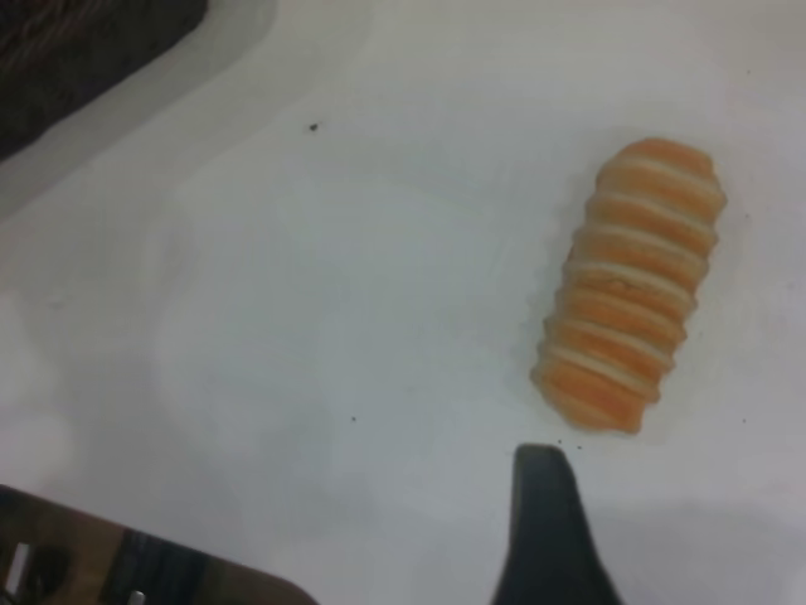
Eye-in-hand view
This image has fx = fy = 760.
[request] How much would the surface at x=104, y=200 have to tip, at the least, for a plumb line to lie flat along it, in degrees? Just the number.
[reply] 90
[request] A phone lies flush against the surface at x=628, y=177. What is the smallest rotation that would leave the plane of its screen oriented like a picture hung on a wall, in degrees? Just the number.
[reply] 71
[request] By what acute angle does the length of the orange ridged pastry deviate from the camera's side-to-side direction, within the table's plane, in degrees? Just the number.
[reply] 69
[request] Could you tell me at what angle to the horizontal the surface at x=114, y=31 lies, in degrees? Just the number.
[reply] 86
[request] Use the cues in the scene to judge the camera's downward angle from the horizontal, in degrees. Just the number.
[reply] 71
